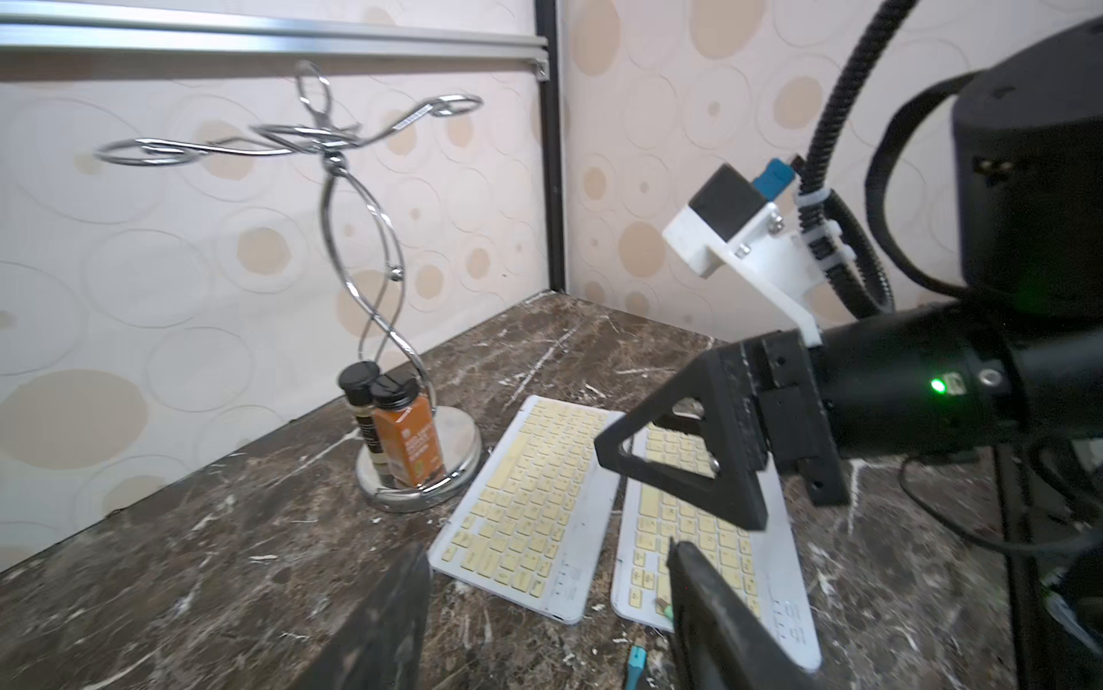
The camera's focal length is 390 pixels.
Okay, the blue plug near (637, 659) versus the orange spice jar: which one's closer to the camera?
The blue plug
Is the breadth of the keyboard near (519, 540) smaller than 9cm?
No
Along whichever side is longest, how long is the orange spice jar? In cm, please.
Roughly 11.2cm
